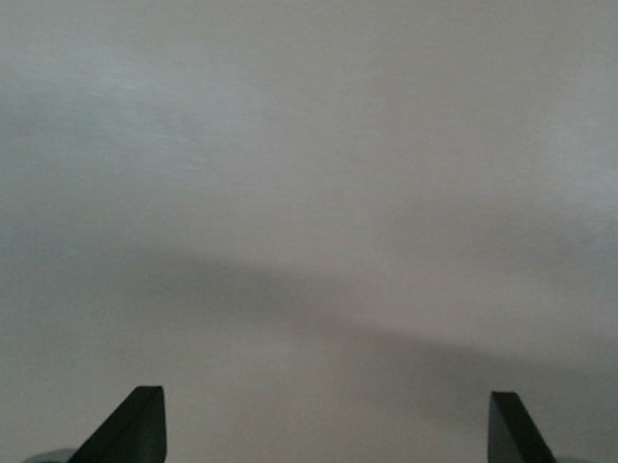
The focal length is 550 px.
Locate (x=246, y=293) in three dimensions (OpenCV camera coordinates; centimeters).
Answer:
(-3.0, 3.0, 27.4)

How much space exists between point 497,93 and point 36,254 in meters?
0.240

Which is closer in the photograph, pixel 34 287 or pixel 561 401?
pixel 561 401

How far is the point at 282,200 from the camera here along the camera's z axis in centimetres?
26.8

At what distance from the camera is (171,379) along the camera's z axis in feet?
0.931

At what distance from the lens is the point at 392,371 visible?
0.268 metres

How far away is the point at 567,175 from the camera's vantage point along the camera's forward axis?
247 mm

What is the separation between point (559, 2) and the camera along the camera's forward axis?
240 mm

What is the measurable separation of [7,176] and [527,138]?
0.255 meters

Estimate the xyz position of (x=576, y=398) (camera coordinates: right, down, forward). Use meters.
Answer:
(0.129, 0.081, 0.256)

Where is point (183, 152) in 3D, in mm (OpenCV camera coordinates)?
(-60, -38, 273)

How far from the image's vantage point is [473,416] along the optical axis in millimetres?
264

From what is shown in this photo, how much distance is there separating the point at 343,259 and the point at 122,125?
126mm

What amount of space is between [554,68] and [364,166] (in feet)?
0.328

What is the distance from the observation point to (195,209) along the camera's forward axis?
27.4cm

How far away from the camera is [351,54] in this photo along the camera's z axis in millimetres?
256

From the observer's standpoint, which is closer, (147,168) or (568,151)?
(568,151)

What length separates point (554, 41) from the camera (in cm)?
24.2

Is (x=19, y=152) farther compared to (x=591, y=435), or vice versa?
(x=19, y=152)

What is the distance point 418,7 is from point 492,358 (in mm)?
171

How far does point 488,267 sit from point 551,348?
50mm
